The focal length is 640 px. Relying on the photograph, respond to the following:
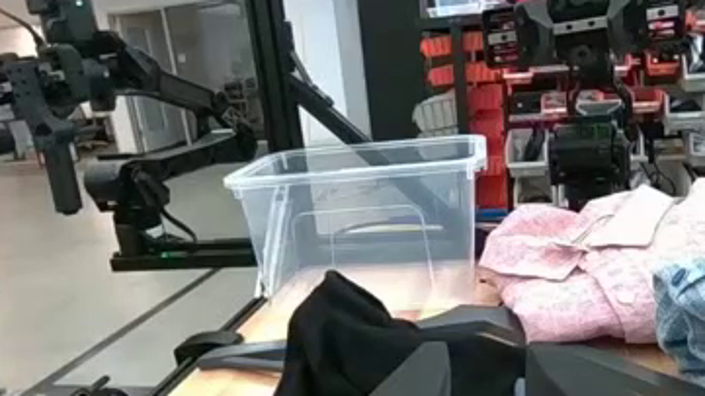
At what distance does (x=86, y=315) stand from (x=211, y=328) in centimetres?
227.4

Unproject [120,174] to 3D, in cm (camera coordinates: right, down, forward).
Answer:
(-29.6, -2.8, 86.1)

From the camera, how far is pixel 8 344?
240.9cm

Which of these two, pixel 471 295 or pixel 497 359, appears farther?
pixel 471 295

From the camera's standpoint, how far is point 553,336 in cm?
45.2

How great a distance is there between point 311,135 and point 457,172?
25.9cm

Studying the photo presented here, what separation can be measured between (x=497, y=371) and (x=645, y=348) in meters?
0.130

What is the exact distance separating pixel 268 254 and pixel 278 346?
0.575 ft

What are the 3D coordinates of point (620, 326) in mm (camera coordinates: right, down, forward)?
(198, 95, 445)

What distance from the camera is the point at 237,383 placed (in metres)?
0.444

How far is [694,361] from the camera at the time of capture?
378 mm

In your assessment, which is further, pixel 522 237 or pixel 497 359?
pixel 522 237

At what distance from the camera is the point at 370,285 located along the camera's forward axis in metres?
0.589

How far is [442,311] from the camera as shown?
527 millimetres

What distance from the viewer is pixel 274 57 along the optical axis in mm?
760

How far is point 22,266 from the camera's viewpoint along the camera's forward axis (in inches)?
126.17

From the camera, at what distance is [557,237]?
533mm

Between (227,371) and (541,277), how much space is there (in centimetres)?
25.0

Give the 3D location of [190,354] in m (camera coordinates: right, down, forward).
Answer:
(-0.124, 0.121, 0.495)

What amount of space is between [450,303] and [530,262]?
0.261 ft
